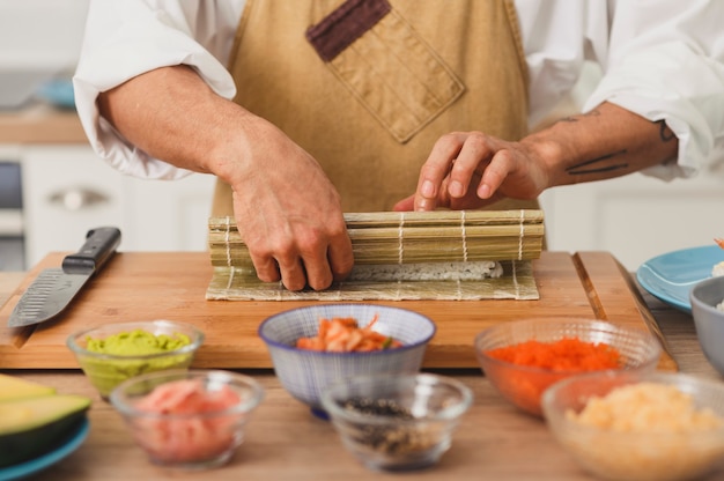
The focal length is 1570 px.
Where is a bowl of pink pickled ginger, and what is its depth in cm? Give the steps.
Position in the image: (187, 414)
Endpoints: (118, 412), (250, 414)
Size in the image = sqrt((250 - 118)**2 + (414 - 412)**2) = 132 px
Real size ~ 7.7 cm
Depth = focal length * real size / size in the image = 1570 * 7.7 / 132 = 91.6 cm
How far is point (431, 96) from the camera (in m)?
1.43
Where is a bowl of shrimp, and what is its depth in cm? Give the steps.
Position in the image: (342, 345)
Endpoints: (271, 354), (435, 331)
Size in the image = sqrt((435 - 271)**2 + (354 - 331)**2) = 166 px
Real size ~ 10.5 cm
Depth = focal length * real size / size in the image = 1570 * 10.5 / 166 = 99.3 cm
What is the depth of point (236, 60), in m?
1.45
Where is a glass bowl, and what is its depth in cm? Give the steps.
Position in the image: (555, 331)
Endpoints: (481, 365), (657, 340)
Size in the image = sqrt((657 - 481)**2 + (365 - 340)**2) = 178 px
Real size ~ 11.5 cm
Depth = focal length * real size / size in the image = 1570 * 11.5 / 178 = 101.4 cm
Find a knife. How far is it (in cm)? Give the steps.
Position in the image: (65, 279)
Endpoints: (9, 326), (118, 229)
Size in the image = sqrt((118 - 9)**2 + (326 - 229)**2) = 146 px
Real size ~ 11.5 cm
Depth = focal length * real size / size in the image = 1570 * 11.5 / 146 = 123.7 cm
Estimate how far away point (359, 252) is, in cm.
122.7
